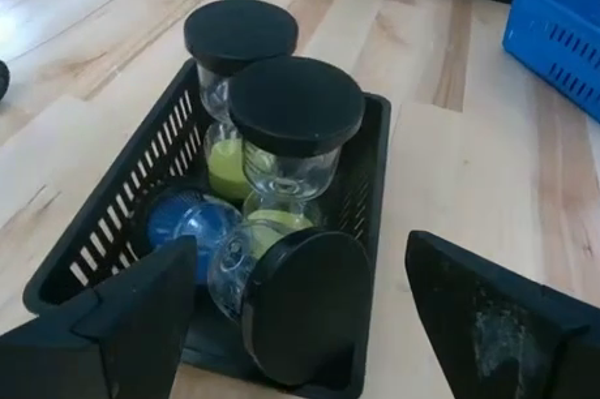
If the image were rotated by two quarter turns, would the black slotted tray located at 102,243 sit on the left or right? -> Right
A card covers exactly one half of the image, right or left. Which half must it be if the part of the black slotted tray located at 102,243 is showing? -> Right
